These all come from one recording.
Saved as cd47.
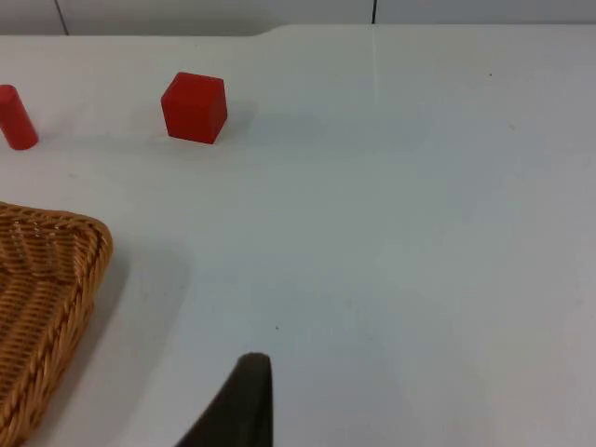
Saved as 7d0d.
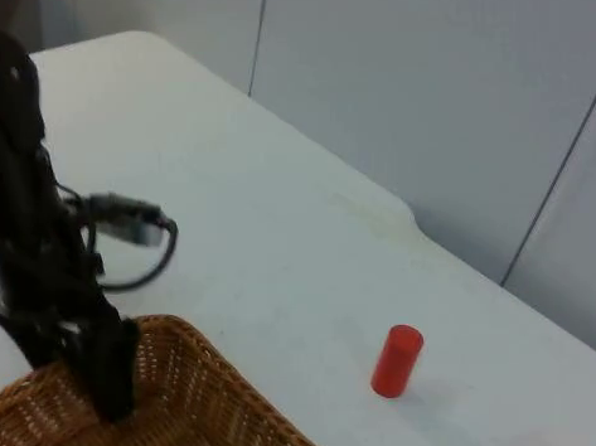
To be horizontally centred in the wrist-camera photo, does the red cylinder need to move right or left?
left
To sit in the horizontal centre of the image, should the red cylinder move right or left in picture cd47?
right
